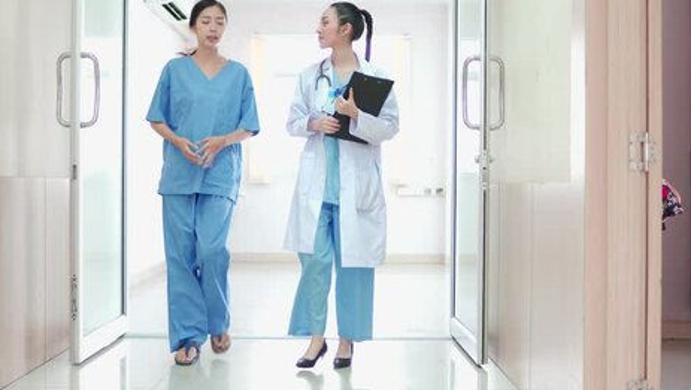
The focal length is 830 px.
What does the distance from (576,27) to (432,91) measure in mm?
5760

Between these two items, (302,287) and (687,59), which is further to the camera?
(687,59)

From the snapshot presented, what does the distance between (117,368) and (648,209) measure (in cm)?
213

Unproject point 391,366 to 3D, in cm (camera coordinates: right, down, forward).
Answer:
(19, 69, 331)

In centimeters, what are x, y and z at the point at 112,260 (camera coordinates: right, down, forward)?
(-109, 31, 391)

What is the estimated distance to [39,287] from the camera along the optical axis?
3265 millimetres

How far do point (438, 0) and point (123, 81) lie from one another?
4.39 metres

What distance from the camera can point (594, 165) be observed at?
208 cm

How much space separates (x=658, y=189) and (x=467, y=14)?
185 centimetres

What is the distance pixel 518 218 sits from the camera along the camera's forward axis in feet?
9.53

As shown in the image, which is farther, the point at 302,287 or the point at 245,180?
the point at 245,180

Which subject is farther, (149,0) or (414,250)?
(414,250)

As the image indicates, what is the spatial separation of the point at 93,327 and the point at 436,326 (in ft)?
5.69

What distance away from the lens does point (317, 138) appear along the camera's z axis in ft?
10.9

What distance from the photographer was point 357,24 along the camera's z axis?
3.37 metres

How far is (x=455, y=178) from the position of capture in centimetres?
396

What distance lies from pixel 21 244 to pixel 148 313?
178 centimetres

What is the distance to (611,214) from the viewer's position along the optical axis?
2.07 meters

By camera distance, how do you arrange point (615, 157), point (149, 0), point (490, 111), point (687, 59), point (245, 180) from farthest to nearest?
point (245, 180) → point (149, 0) → point (687, 59) → point (490, 111) → point (615, 157)

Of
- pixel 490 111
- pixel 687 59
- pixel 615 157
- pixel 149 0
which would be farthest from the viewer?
pixel 149 0

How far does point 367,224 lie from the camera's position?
10.8 ft

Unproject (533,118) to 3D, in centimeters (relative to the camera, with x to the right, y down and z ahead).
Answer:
(63, -26, 276)

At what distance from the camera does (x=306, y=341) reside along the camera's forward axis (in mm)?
3896
